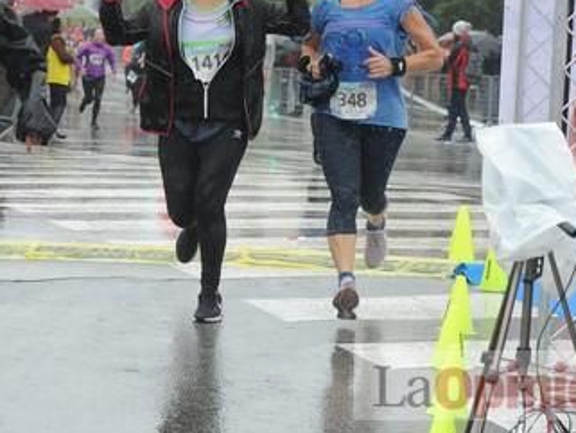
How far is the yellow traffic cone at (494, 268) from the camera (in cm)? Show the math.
Edge pixels: (492, 249), (484, 291)
Physical size ≈ 25.8 cm
Size in the image = √((492 − 484)² + (291 − 249)²) = 43 px
Focal length ≈ 1800 px
Distance = focal length × physical size ÷ size in the image = 1800 × 25.8 ÷ 43 = 1080.0 cm
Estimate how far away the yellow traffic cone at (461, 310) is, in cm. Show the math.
Edge pixels: (460, 274), (465, 338)
Physical size ≈ 28.4 cm
Size in the image = √((465 − 460)² + (338 − 274)²) = 64 px
Distance = focal length × physical size ÷ size in the image = 1800 × 28.4 ÷ 64 = 798.8 cm
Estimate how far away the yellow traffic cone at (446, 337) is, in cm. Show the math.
Edge pixels: (446, 312), (446, 368)
Physical size ≈ 24.1 cm
Size in the image = 368 − 312 = 56 px
Distance = focal length × physical size ÷ size in the image = 1800 × 24.1 ÷ 56 = 774.6 cm
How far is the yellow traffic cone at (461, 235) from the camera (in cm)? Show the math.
Edge pixels: (461, 205), (461, 263)
Physical size ≈ 39.3 cm
Size in the image = 263 − 205 = 58 px
Distance = focal length × physical size ÷ size in the image = 1800 × 39.3 ÷ 58 = 1219.7 cm
